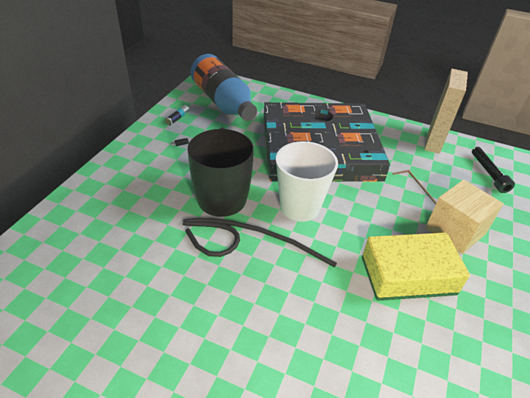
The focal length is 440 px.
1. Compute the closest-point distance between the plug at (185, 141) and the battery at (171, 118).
2 inches
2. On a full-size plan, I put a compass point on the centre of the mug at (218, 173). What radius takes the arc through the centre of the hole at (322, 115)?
9 inches
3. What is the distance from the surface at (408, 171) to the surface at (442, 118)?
4 inches
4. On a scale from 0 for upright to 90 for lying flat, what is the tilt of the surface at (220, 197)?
5°
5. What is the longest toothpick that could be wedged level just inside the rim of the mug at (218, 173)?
3 inches
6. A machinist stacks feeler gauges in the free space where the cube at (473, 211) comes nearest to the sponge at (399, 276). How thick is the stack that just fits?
1 inch
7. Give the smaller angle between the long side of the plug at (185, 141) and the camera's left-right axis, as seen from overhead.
23°
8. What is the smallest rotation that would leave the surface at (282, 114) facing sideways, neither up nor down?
90°
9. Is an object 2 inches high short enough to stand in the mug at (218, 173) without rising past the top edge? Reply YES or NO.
YES
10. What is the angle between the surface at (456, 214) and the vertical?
0°
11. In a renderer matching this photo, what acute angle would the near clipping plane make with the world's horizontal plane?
46°
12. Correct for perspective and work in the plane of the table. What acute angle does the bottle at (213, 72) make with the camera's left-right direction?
59°
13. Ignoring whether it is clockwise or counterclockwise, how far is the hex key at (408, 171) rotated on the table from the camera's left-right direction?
72°
